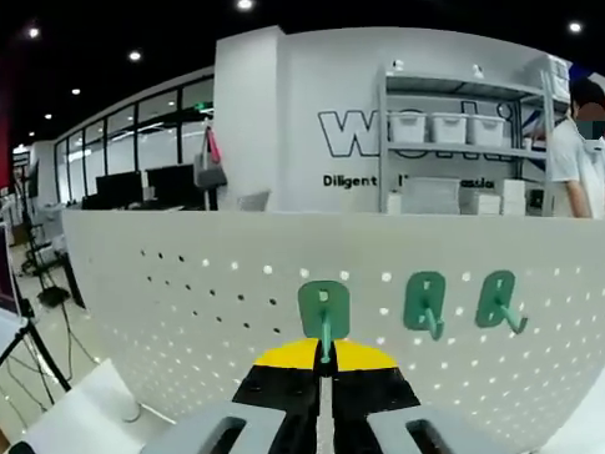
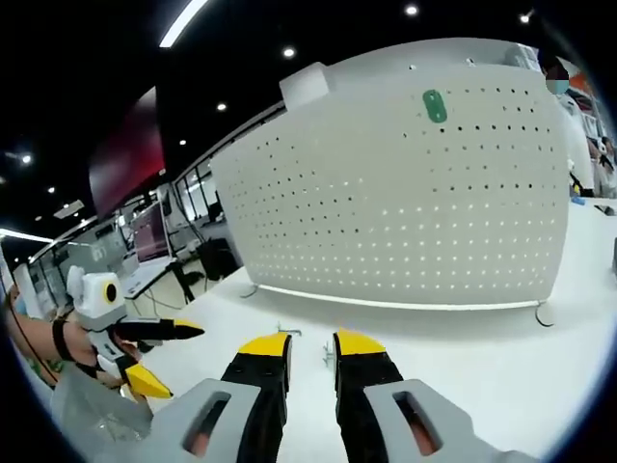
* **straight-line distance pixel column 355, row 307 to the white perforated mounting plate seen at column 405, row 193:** 0.8 feet
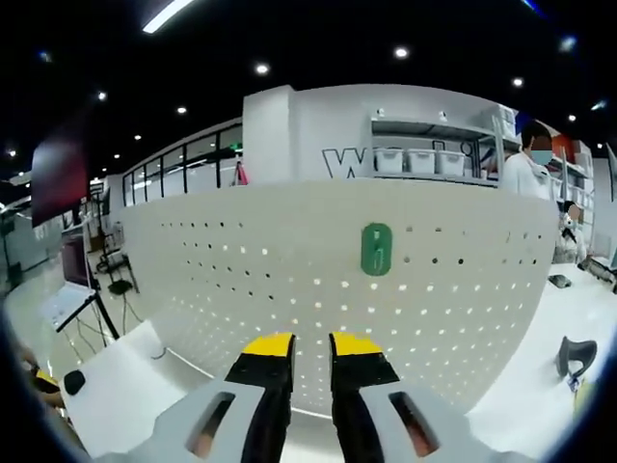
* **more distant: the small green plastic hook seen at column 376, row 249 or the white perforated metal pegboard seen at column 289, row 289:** The white perforated metal pegboard
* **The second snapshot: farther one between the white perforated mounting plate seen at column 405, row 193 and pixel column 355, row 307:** Pixel column 355, row 307
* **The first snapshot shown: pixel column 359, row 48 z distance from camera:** 7.1 feet
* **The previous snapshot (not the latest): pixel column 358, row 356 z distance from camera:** 0.3 feet
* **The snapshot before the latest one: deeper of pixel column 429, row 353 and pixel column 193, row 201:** Pixel column 193, row 201
